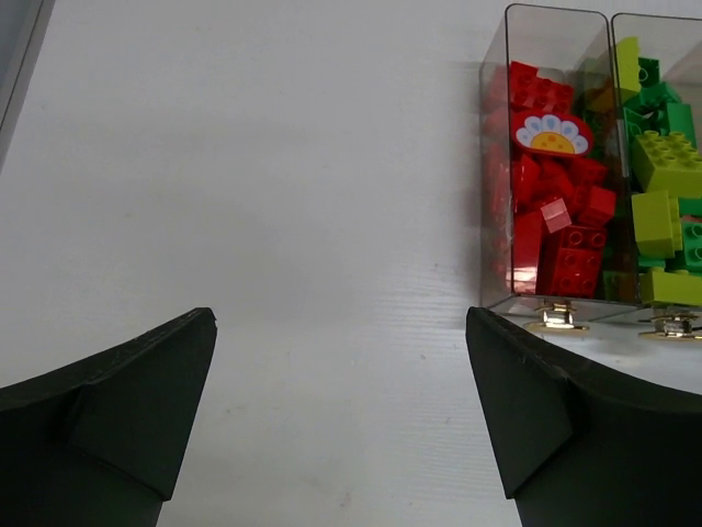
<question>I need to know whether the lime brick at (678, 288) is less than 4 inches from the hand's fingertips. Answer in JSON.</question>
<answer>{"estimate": false}</answer>
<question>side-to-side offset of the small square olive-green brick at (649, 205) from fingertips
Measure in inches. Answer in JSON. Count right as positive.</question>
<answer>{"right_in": 7.6}</answer>
